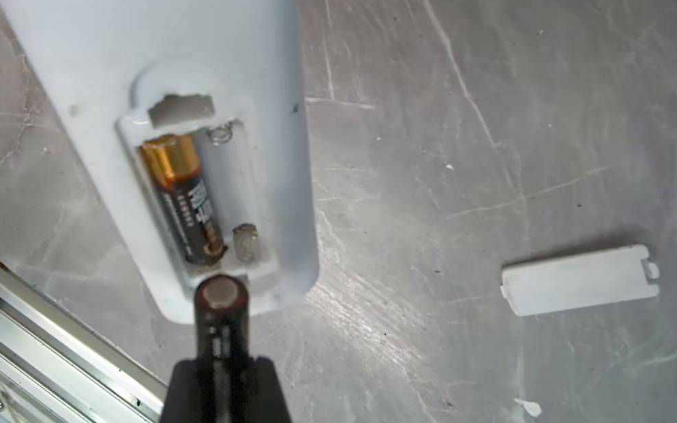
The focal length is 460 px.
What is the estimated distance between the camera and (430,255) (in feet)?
0.86

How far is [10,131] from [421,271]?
0.820ft

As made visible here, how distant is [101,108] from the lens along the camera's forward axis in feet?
0.24

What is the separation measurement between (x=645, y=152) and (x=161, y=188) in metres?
0.23

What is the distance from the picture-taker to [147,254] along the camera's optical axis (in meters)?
0.10

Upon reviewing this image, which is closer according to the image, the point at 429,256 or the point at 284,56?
the point at 284,56

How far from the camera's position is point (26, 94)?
0.23 m

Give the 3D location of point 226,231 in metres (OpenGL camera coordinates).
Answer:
(-0.027, -0.004, -0.110)

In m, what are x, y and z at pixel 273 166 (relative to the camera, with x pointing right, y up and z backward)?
(-0.014, 0.009, -0.094)

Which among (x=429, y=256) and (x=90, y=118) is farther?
(x=429, y=256)

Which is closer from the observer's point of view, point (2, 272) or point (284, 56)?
point (284, 56)

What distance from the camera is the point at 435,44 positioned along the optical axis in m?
0.23

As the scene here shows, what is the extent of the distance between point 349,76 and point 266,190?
0.478ft

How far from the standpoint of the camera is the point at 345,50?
8.88 inches

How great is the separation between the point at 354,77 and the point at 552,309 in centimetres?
14.3

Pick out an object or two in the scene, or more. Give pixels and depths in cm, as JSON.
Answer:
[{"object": "battery", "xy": [220, 333], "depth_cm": 8.8}, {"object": "spring", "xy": [220, 134], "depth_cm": 8.6}, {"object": "cover", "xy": [578, 280], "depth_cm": 25.5}, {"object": "remote", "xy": [164, 8], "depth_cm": 6.4}, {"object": "table", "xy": [590, 8], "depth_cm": 22.0}]

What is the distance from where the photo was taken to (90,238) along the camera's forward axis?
0.26 metres

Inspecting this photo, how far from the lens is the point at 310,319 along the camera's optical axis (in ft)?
0.91
